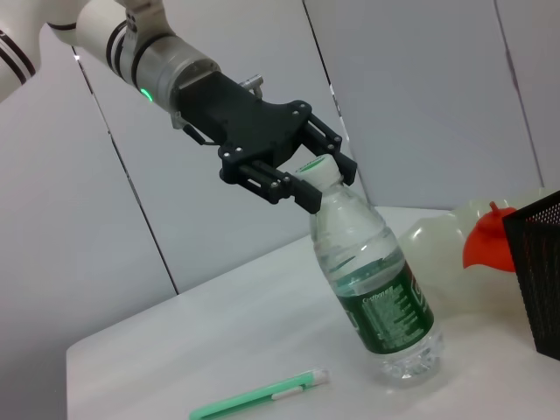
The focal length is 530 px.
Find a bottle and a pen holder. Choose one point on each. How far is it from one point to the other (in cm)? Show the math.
Bottle: at (366, 270), depth ≈ 38.8 cm
Pen holder: at (534, 227), depth ≈ 35.5 cm
Offset in the image plane ≈ 11.1 cm
Depth offset = 38.8 - 35.5 = 3.3 cm
Distance = √(offset in the image plane² + depth offset²) = √(11.1² + 3.3²) = 11.6 cm
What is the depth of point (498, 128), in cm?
68.4
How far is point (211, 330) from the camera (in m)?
0.685
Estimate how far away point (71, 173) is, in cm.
84.4
